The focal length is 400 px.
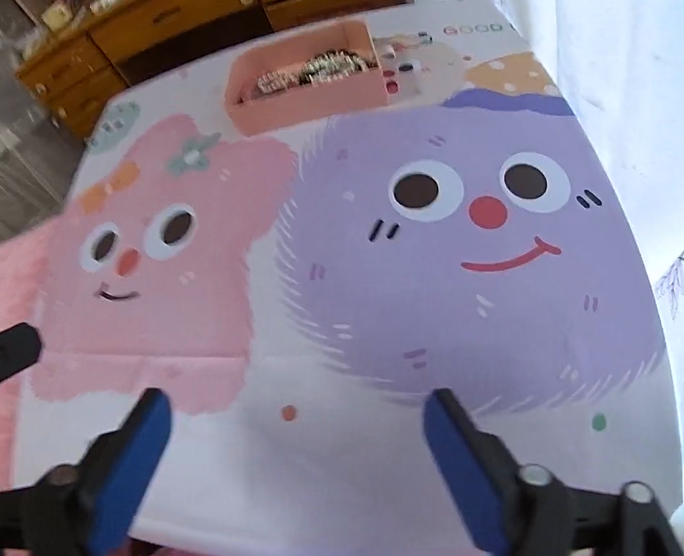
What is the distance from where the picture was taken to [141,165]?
468 millimetres

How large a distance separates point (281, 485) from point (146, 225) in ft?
1.031

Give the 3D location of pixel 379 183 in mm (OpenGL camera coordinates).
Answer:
(35, 86, -358)

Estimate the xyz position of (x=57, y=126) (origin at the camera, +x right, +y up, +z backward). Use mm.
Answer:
(-1036, 579, -1134)

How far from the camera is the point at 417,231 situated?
0.328 meters

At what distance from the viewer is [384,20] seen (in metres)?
0.485

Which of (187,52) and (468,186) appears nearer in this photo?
(468,186)

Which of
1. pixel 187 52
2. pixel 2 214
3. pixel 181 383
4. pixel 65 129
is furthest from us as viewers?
pixel 2 214

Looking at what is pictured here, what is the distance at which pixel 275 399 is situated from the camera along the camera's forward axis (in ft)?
0.965

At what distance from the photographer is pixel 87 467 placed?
0.067 meters

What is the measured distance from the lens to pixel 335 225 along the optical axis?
34.9cm

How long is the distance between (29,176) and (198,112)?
120.0 centimetres

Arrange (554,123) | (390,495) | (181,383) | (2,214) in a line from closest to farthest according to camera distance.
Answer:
(390,495) < (181,383) < (554,123) < (2,214)

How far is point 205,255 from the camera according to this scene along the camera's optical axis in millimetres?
371

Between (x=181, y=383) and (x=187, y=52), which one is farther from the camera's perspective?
(x=187, y=52)

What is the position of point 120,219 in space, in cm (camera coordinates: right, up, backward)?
(-26.8, 7.3, -43.2)

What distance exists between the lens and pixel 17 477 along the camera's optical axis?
0.311 metres

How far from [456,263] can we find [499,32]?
13.84 inches

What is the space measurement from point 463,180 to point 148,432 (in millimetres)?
321

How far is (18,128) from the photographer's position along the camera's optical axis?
3.237ft

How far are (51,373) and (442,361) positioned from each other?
41.3cm

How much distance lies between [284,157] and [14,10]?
4.687 ft
